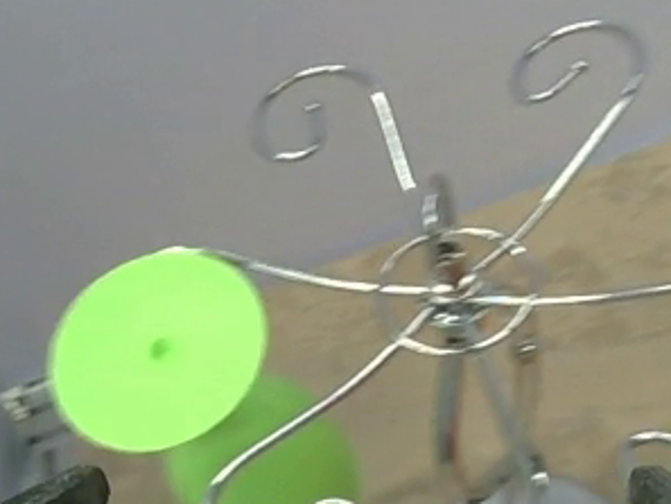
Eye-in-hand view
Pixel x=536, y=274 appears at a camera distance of 69.7 centimetres.
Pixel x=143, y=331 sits 31.2 centimetres from the camera.
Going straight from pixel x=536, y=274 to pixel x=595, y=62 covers 17.6 centimetres.
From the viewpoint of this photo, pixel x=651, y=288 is 64.6 centimetres away.
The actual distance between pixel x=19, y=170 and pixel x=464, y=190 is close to 35.1 centimetres.
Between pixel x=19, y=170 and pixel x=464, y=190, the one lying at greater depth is pixel x=464, y=190.
